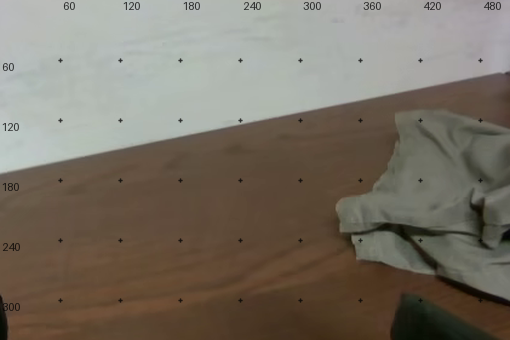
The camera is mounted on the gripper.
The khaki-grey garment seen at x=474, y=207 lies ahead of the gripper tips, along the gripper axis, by 16.7 cm.
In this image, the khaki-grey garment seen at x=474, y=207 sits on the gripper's right.
